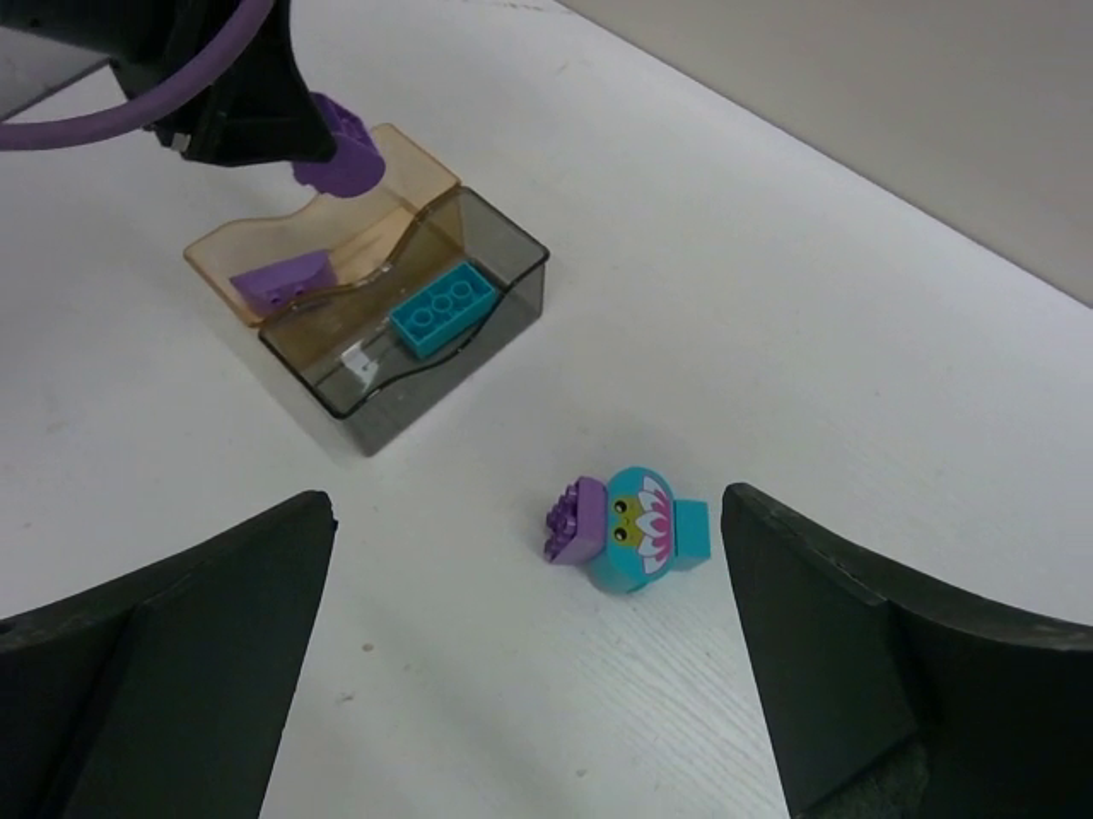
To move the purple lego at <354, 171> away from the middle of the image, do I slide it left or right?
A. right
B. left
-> B. left
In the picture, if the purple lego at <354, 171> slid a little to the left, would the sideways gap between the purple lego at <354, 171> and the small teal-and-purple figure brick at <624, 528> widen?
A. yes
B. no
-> A. yes
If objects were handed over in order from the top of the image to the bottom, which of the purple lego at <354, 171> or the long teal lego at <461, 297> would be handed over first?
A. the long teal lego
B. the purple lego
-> B. the purple lego
